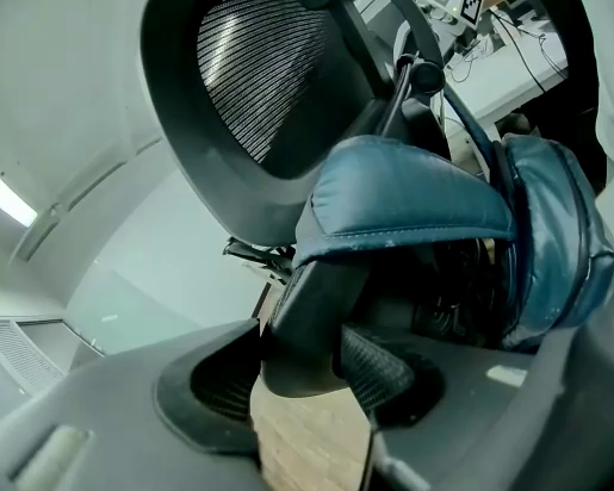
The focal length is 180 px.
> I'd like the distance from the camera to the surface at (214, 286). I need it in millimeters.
2301 millimeters.
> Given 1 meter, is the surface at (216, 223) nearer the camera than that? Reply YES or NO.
NO.
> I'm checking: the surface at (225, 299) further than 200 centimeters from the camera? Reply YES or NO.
YES.
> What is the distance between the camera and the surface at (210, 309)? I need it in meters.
It's about 2.198 meters away.
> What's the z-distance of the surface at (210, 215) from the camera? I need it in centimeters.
Roughly 249.7 centimeters from the viewpoint.
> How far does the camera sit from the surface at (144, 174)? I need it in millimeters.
Somewhere near 2029 millimeters.
